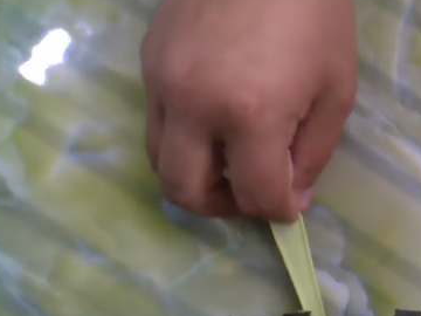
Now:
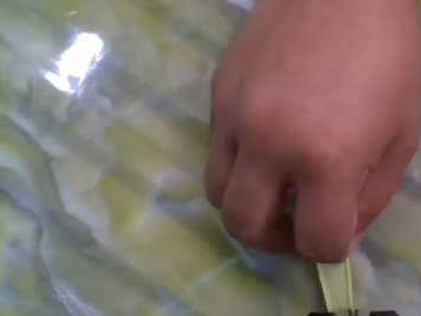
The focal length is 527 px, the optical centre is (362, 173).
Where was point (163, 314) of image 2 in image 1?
[81, 263]
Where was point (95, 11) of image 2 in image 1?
out of view
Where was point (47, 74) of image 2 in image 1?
out of view
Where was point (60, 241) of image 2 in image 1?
out of view
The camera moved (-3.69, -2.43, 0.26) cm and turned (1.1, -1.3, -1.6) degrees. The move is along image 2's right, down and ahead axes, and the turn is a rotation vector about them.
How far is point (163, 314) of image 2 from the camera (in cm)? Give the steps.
Match in image 1: (81, 263)
Lens distortion: small
Corrected for the turn = (81, 263) rotated by (-1.1, 1.3, 1.6) degrees = (93, 265)
Disparity in x = 93 - 163 = -70 px
Pixels from centre = 93 - 362 = -269 px
Depth = (focal length · move right - pixels from centre · move ahead) / disparity = (527 · (-3.69) - (-269) · 0.26) / (-70) = (-1944.63 - (-69.94)) / (-70) = -1874.69 / (-70) = 26.8 cm
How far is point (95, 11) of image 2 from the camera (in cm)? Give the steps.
Match in image 1: out of view, so can't triangulate
Depth by eye ≈ 27.8 cm
